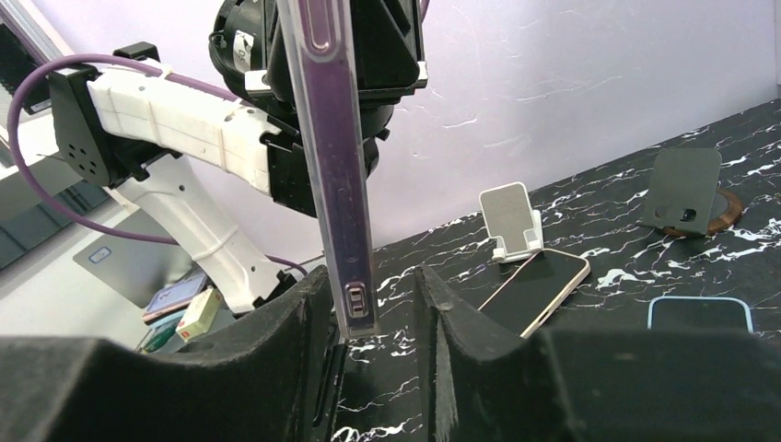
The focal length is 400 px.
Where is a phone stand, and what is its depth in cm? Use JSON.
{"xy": [513, 220], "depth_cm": 54.5}
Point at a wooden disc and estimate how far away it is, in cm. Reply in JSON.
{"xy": [725, 220], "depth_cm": 44.5}
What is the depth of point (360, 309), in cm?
9.8
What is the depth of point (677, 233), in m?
0.462
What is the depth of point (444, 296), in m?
0.108
